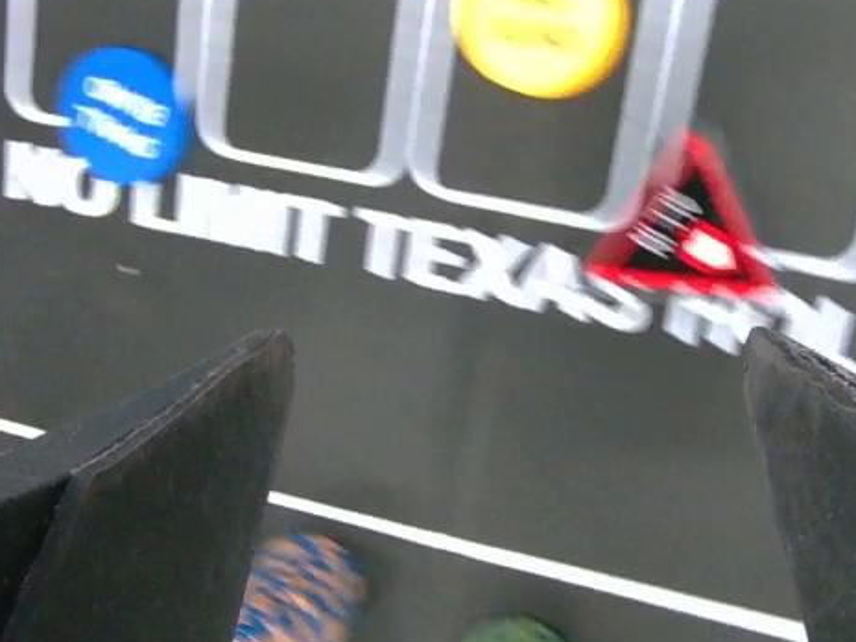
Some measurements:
Operator: If I nudge the blue disc horizontally to decrease its separation from the gripper, does it move right or left?
Robot: Right.
Operator: To grab the blue disc, should the operator jog the gripper to the right or left, as seen in the camera image?
Robot: Left.
